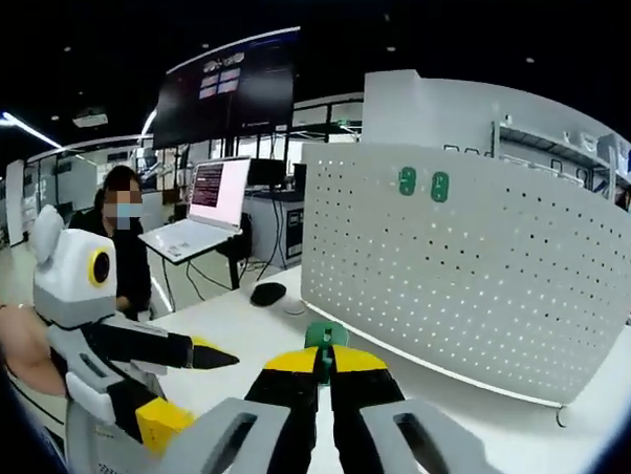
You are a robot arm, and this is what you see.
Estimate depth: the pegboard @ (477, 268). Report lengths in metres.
0.257 m
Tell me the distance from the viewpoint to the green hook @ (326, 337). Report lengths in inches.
4.6 in
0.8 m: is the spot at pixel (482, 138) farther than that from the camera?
Yes
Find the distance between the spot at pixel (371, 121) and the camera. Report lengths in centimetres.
264.8 cm
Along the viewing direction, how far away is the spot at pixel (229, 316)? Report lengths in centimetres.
45.8 cm
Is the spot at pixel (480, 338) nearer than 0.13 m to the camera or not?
No
